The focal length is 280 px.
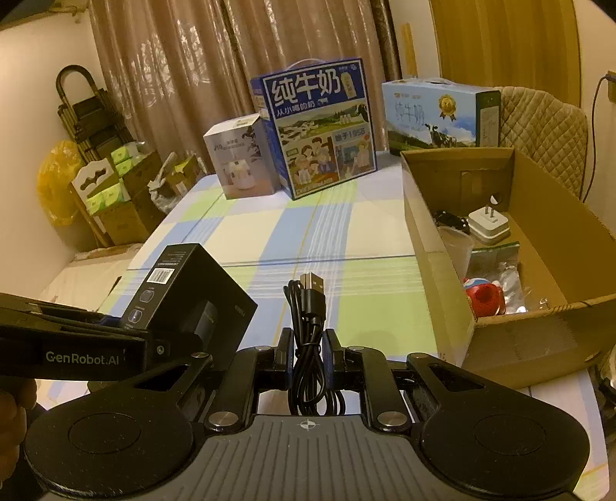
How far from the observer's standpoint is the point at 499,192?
1.353 ft

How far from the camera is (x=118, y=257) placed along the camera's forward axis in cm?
119.5

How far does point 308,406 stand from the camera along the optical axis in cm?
11.5

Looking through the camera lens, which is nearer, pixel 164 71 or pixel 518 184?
pixel 518 184

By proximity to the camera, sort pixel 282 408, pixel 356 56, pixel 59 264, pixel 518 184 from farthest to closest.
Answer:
pixel 59 264 > pixel 356 56 > pixel 518 184 > pixel 282 408

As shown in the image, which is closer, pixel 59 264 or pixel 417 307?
pixel 417 307

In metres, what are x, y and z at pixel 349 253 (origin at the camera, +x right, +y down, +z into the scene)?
(0.067, -0.022, 0.452)

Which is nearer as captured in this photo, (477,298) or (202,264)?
(202,264)

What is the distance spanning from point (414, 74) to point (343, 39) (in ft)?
1.852

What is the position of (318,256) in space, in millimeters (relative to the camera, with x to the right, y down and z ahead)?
(19, -17, 462)

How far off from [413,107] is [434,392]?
0.675 metres

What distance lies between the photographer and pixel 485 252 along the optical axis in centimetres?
31.8

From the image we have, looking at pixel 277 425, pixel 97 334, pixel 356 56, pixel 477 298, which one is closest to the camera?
pixel 277 425

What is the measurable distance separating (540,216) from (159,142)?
2.062 metres

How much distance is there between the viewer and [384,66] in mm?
1177

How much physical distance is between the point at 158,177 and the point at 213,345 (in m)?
1.282

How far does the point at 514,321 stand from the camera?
0.504ft

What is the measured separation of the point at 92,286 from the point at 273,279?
3.684 feet

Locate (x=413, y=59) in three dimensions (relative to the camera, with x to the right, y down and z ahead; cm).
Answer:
(39.6, -76.5, 80.7)

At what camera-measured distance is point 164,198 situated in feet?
4.006

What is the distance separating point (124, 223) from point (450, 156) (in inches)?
53.82

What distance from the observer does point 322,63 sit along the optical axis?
0.466m

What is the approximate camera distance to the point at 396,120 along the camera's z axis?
0.631m
